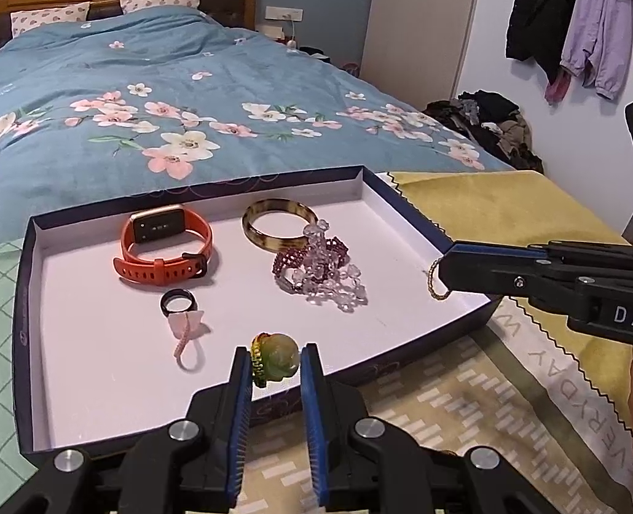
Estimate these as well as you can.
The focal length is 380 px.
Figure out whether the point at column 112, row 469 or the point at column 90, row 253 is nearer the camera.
point at column 112, row 469
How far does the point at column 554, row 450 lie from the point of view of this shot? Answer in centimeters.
18.3
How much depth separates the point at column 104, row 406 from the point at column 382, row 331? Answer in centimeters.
7.9
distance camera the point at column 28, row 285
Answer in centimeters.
18.7
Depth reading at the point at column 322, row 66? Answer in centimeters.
124.3
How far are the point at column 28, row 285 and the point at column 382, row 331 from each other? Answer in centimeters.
23.2
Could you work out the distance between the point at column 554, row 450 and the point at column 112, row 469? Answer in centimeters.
24.3
